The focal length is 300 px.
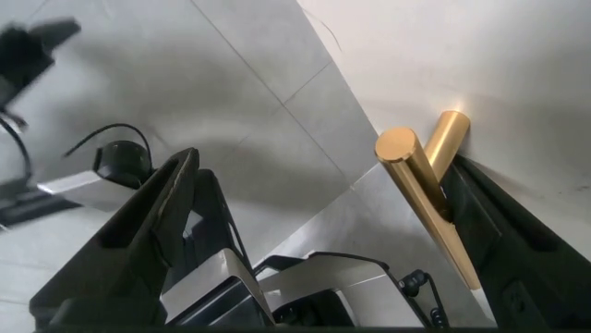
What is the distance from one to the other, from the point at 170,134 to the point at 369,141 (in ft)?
1.623

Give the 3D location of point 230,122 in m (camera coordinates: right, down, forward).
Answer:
(-0.135, -0.094, 0.644)

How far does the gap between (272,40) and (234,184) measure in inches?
13.93

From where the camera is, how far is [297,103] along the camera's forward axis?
2.188 feet

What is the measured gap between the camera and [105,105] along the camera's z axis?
1.792 feet

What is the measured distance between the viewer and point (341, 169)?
2.745 feet

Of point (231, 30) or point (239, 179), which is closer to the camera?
point (231, 30)

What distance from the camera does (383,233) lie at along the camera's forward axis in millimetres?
804

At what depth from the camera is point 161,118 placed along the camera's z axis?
59.2cm

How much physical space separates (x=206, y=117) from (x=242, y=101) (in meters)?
0.082

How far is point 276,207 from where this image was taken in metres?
0.844

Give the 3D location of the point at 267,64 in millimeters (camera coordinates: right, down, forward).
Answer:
(-51, -200, 589)

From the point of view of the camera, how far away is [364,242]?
0.824m

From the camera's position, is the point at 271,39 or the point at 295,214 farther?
the point at 295,214

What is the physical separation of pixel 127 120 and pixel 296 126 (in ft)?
1.151

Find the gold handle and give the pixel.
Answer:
(420, 180)

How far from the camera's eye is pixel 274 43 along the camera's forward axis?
1.879ft
